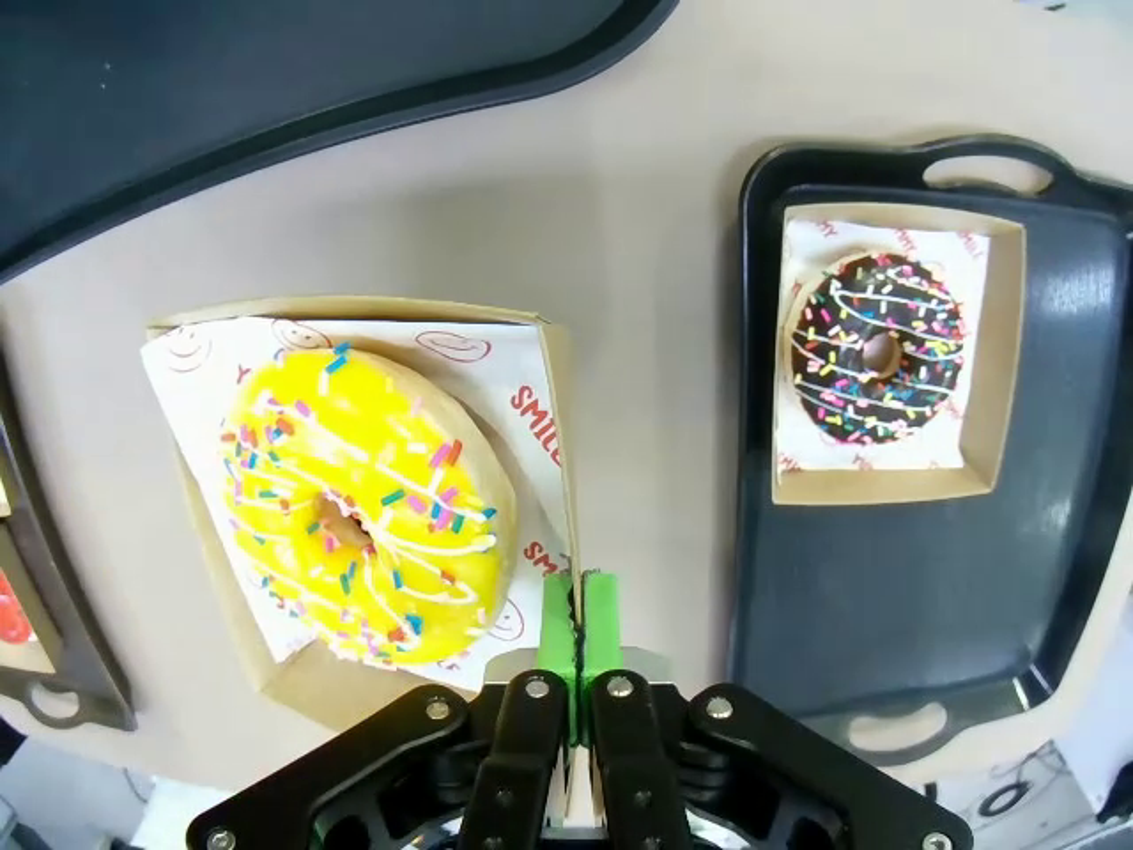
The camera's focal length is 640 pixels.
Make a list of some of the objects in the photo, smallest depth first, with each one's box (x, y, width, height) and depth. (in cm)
- white printed paper: [142, 317, 428, 372]; 13.8 cm
- yellow frosted donut: [220, 344, 297, 320]; 14.6 cm
- cardboard box: [149, 296, 432, 435]; 19.4 cm
- white printed paper: [774, 218, 216, 258]; 26.5 cm
- chocolate donut with sprinkles: [788, 253, 179, 191]; 26.8 cm
- black plastic tray: [0, 0, 676, 282]; 27.2 cm
- cardboard box: [770, 204, 255, 301]; 29.8 cm
- black plastic tray: [729, 136, 404, 629]; 37.2 cm
- black plastic tray: [0, 359, 136, 372]; 44.0 cm

